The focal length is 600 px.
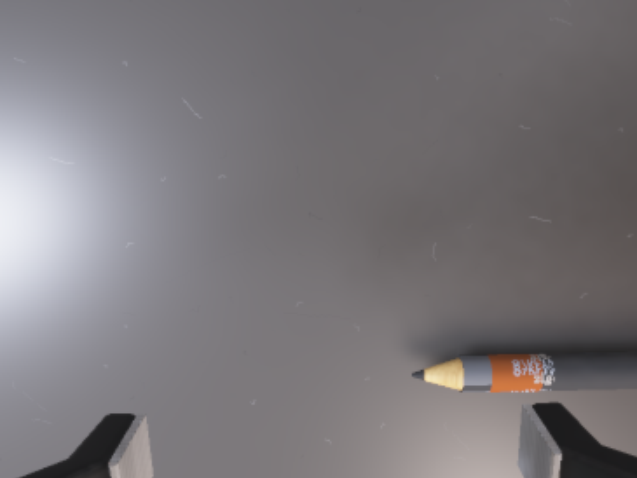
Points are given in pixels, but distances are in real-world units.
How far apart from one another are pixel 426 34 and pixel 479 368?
119 millimetres

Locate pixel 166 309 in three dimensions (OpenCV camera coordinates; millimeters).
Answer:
(-57, 26, 224)

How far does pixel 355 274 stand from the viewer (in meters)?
0.221

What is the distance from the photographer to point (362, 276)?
0.221 m

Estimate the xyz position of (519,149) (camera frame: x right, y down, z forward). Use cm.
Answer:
(7.0, -3.1, 21.0)

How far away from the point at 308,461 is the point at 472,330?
8.6 centimetres

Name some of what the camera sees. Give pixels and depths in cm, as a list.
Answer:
- marker (575, 372): 21.7 cm

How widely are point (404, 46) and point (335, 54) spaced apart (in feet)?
0.074

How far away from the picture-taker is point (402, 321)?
8.91 inches

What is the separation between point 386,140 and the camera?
0.209 meters

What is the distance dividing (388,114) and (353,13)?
3.4 cm

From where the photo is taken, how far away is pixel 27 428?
237 millimetres

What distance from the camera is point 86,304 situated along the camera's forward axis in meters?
0.224

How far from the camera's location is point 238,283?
22.2cm

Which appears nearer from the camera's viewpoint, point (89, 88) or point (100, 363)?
point (89, 88)

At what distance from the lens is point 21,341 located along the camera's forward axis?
22.7 centimetres
